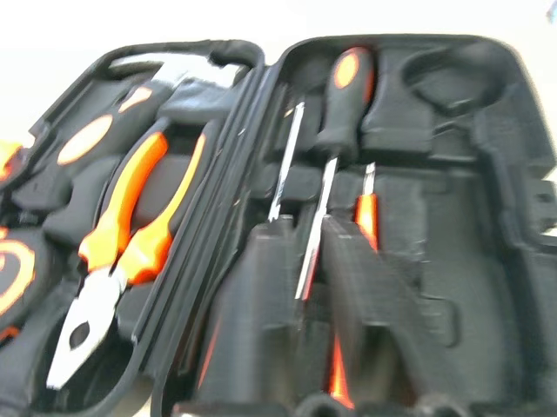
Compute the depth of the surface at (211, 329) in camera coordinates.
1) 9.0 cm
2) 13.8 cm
2
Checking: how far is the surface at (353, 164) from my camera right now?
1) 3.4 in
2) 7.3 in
2
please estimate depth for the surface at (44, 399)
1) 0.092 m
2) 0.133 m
2
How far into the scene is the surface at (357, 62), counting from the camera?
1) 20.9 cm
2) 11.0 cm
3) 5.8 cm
1
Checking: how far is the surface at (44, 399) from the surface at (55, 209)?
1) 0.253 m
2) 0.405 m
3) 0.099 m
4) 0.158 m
3
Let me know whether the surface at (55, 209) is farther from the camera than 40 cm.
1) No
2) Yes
1
